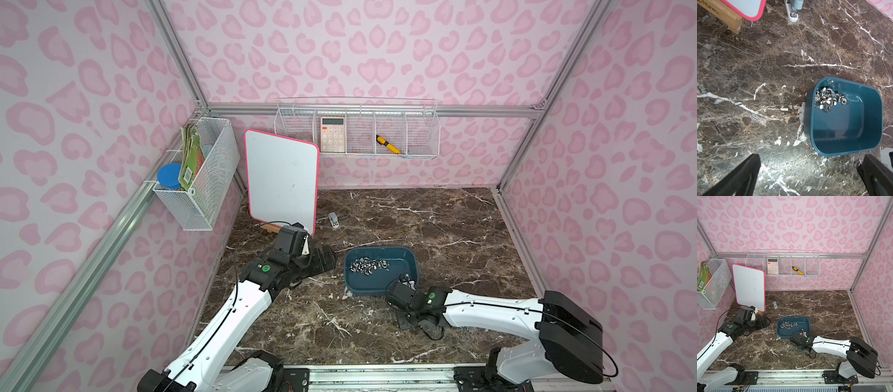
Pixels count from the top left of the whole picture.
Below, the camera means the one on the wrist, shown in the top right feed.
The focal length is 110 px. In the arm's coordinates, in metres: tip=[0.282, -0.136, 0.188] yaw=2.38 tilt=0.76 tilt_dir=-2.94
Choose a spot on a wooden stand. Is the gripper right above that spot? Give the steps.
Wooden stand: pixel (729, 18)
Going straight down, the gripper lands at: (773, 131)
Gap right in the picture ≈ -0.087 m
Gap up in the picture ≈ 0.178 m
Picture right, in the arm's axes = (cos(yaw), sin(yaw)) = (cos(2.38), sin(2.38)) = (-0.724, 0.690)
Picture up, in the arm's axes = (-sin(yaw), cos(yaw)) = (-0.690, -0.724)
Move = gap right × picture right + gap up × picture up = -0.087 × (-0.724, 0.690) + 0.178 × (-0.690, -0.724) = (-0.060, -0.189) m
New position = tip + move = (0.282, -0.136) + (-0.060, -0.189) = (0.222, -0.325) m
Distance to move = √((-0.060)² + (-0.189)²) = 0.198 m
Lined up (within 0.02 m)? 0.198 ≥ 0.02, so no
